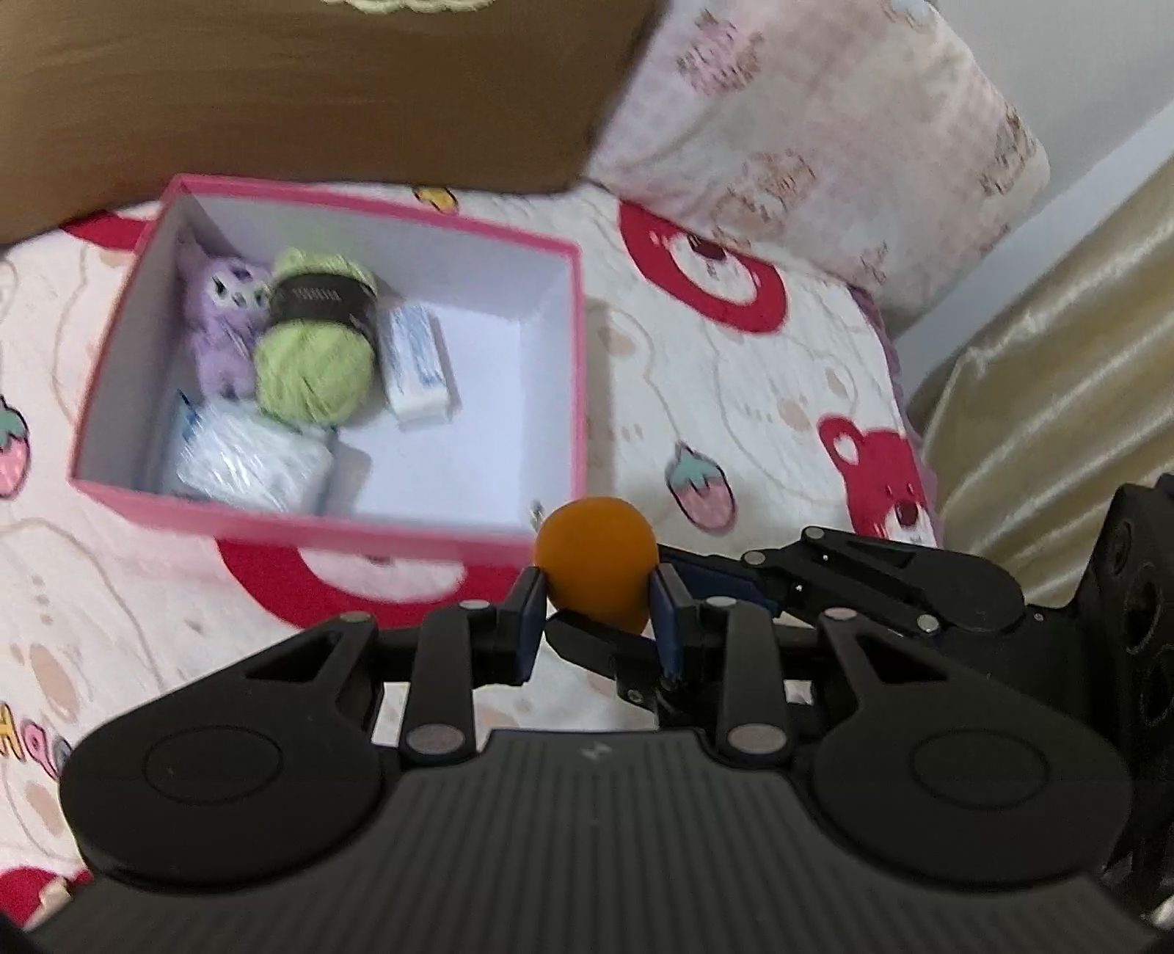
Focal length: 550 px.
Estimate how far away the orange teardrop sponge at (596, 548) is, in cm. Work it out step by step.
Real size ≈ 3.4 cm
Edge pixels: (585, 615), (606, 497)
Size in pixels = √((606 − 585)² + (615 − 497)²) = 120 px
Depth = focal length × real size / size in pixels = 550 × 3.4 / 120 = 15.6 cm
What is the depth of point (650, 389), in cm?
49.0
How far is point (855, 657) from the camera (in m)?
0.077
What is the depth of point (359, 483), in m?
0.354
